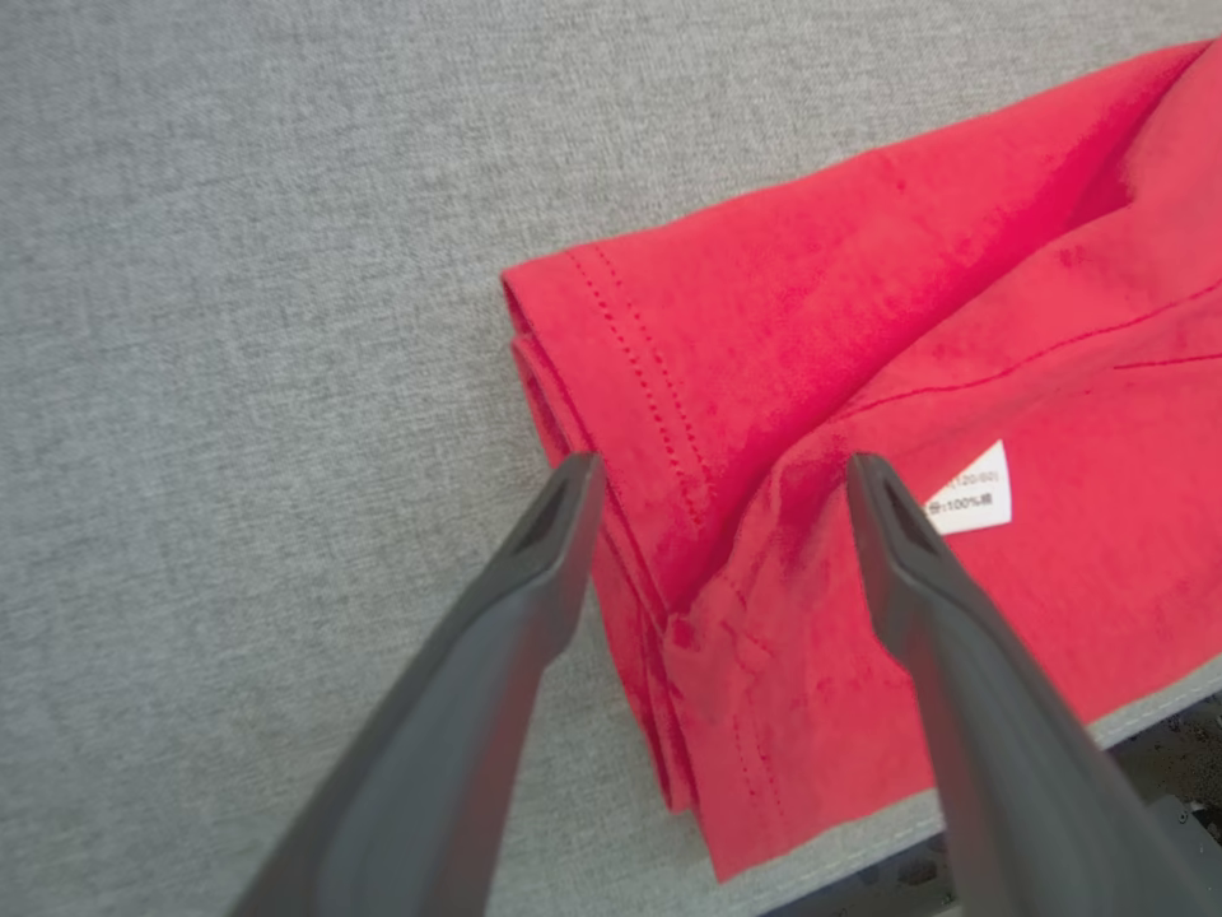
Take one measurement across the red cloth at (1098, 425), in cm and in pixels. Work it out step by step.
Physical span ≈ 14.5 cm
Edges: (991, 115), (1185, 674)
Span in the image = √((1185 − 991)² + (674 − 115)²) = 592 px
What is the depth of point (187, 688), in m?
0.115
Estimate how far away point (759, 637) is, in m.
0.127
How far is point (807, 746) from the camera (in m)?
0.136
